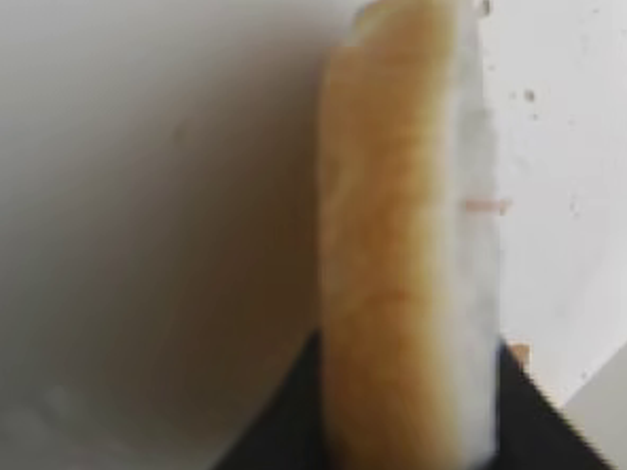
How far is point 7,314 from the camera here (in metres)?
0.15

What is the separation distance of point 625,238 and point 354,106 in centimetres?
15.1

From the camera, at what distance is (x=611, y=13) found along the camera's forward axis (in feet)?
0.66

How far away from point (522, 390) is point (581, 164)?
12.0 centimetres

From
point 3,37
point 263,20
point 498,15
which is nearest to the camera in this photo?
point 3,37

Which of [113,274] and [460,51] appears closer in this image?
[460,51]

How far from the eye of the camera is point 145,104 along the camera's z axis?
0.485ft

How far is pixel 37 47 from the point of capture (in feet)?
0.45

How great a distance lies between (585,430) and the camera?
0.23 m

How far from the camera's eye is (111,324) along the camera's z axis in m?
0.16

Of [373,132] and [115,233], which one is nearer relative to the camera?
[373,132]

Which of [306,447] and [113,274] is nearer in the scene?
[306,447]

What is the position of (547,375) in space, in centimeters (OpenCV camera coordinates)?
(5.1, 3.1, 22.5)

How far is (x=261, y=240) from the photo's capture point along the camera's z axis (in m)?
0.17

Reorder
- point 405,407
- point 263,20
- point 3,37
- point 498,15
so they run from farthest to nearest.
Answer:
point 498,15
point 263,20
point 3,37
point 405,407

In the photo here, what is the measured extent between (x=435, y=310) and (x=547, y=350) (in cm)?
14.5

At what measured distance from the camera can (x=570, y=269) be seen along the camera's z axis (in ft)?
0.72

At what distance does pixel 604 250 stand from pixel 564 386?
0.105 feet

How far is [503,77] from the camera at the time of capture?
18.8 centimetres

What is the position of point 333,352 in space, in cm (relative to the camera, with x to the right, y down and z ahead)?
(0.2, 1.0, 9.1)

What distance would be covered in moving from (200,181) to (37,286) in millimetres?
27

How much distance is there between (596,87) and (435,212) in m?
0.13

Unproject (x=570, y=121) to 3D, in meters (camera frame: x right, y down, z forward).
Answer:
(0.052, -0.023, 0.204)
